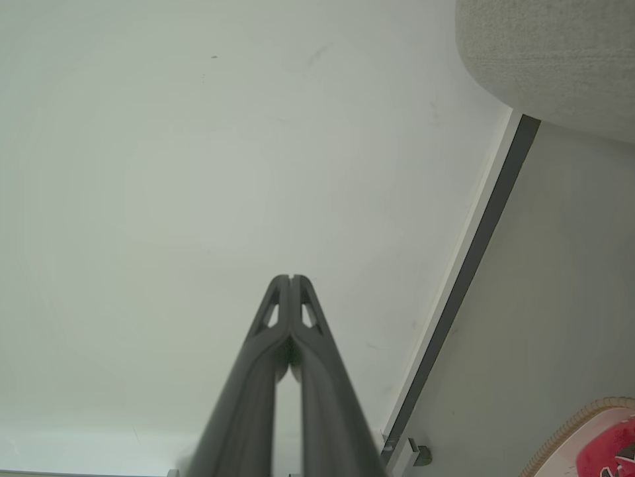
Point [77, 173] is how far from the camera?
The estimated depth of point [77, 173] from the camera is 56.4 cm.
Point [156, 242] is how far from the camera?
The estimated depth of point [156, 242] from the camera is 64.3 cm.
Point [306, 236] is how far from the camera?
The estimated depth of point [306, 236] from the camera is 67.8 cm.
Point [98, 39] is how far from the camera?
The estimated depth of point [98, 39] from the camera is 48.3 cm.
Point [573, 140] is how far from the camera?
The estimated depth of point [573, 140] from the camera is 56.5 cm.
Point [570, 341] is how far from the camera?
The estimated depth of point [570, 341] from the camera is 52.7 cm.
